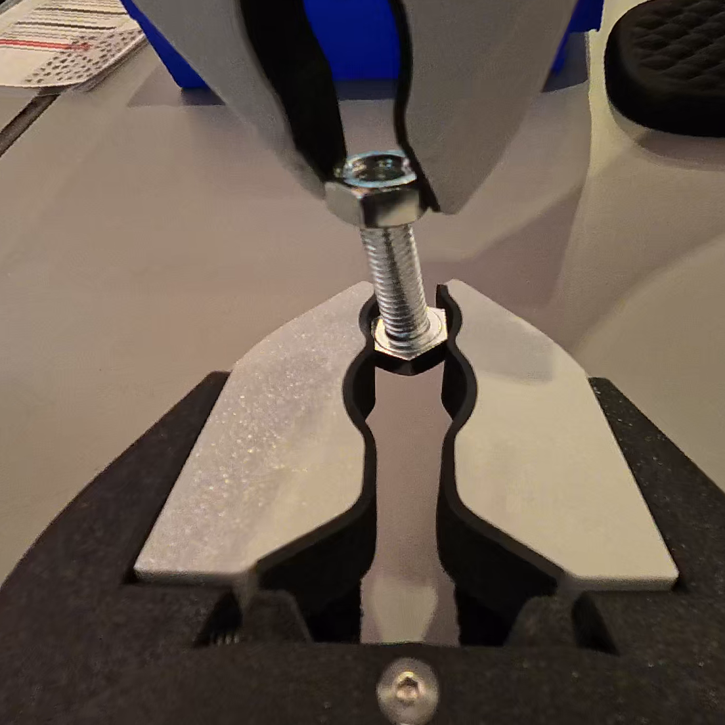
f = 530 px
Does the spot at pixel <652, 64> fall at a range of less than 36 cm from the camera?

yes

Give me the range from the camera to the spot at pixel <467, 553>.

7.3 cm

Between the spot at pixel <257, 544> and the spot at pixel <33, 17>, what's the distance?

62.5 cm

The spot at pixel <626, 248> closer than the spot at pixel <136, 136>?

yes

